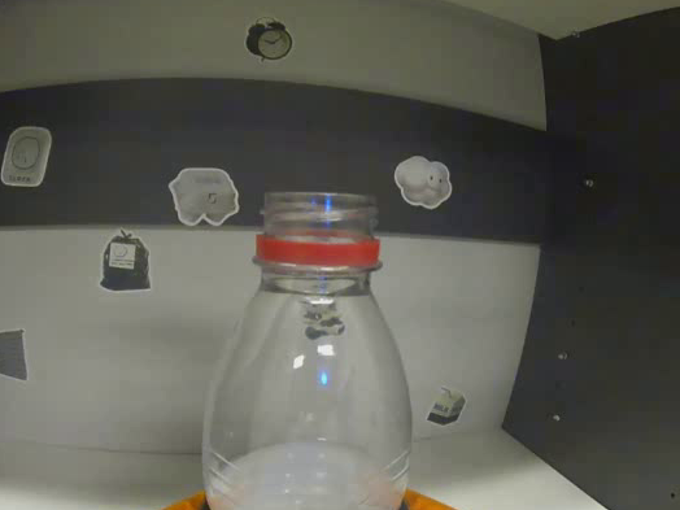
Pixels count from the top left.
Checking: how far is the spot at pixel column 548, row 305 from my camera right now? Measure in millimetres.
approx. 329 millimetres
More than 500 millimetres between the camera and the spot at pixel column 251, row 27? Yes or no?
no
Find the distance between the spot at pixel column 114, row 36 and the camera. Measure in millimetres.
approx. 216 millimetres
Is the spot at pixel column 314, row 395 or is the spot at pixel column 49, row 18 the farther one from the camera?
the spot at pixel column 49, row 18
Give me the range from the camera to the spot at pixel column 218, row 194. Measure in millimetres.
approx. 265 millimetres
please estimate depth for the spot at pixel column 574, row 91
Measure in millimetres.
approx. 287 millimetres
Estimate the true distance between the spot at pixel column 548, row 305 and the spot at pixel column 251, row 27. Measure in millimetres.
approx. 342 millimetres
